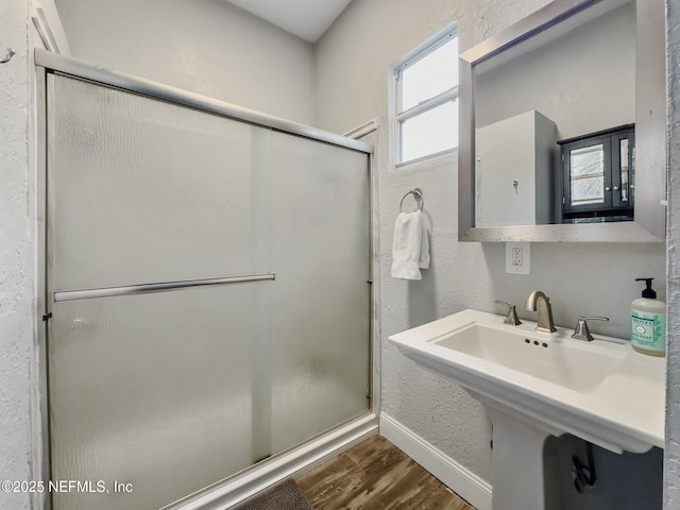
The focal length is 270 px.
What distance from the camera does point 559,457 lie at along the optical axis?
0.85 metres

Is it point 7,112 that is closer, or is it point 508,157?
point 7,112

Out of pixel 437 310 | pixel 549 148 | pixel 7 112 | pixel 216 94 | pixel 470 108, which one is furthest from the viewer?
pixel 216 94

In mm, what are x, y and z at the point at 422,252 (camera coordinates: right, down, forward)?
(394, -13, 1305)

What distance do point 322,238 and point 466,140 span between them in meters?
0.82

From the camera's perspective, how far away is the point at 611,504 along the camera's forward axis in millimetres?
840

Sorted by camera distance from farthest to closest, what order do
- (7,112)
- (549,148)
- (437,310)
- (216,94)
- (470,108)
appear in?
(216,94), (437,310), (470,108), (549,148), (7,112)

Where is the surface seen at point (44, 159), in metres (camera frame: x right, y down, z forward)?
(-0.93, -0.30, 0.86)

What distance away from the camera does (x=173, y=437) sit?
1098mm

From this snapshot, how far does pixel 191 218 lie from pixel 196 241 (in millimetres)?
97

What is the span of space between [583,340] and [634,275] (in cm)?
23

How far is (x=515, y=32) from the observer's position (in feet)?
3.19

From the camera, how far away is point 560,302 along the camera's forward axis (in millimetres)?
936

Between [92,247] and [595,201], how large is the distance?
164cm

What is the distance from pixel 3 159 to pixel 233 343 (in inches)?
36.2

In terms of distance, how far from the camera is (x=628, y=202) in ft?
2.50

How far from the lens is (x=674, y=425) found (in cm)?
30

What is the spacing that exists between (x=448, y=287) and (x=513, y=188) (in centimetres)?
49

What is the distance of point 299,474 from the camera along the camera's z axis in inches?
52.8

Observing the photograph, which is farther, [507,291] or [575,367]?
[507,291]

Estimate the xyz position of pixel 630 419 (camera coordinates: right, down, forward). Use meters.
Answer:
(0.52, 0.29, 0.49)

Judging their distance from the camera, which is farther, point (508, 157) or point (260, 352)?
point (260, 352)

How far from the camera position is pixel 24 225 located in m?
0.78
